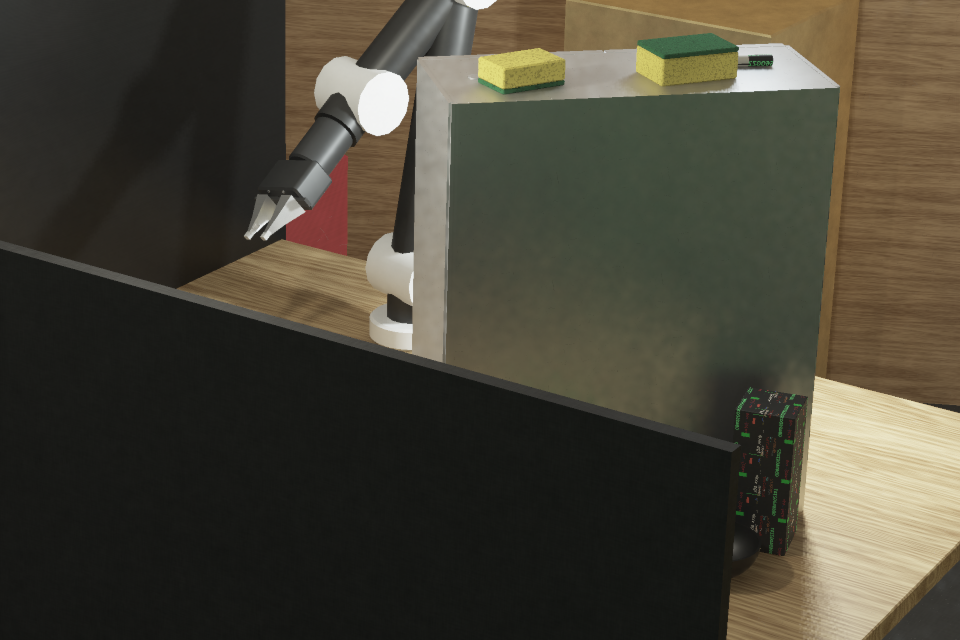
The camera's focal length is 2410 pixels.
Q1. How much distance separates the camera from the battery at (755, 60)?
A1. The depth is 2.99 m.

Q2. Depth of the surface at (817, 623) from the viewer?
A2. 2.87 m from the camera.

Q3. what depth is the surface at (407, 476) at
A3. The depth is 2.57 m.

Q4. Could you estimate how far the box at (770, 464) is from the camera?
A4. About 2.98 m.

